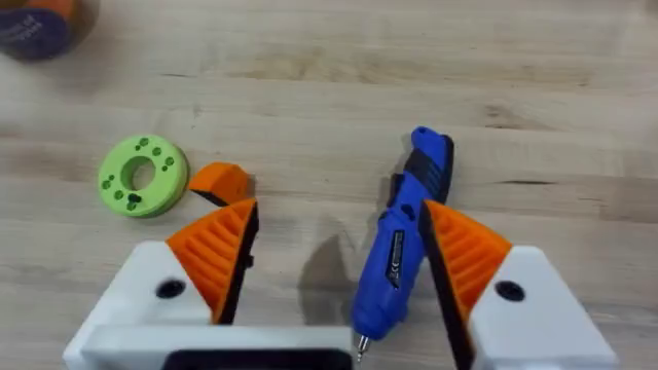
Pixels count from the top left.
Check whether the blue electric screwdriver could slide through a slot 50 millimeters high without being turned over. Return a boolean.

false

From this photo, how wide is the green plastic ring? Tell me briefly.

Just about 88 millimeters.

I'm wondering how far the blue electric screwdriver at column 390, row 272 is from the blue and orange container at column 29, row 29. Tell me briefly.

Somewhere around 453 millimeters.

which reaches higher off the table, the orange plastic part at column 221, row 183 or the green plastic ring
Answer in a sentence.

The orange plastic part is taller.

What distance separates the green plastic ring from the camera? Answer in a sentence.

That's 374 millimeters.

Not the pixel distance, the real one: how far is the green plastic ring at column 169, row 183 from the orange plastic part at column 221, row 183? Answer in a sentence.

They're about 75 millimeters apart.

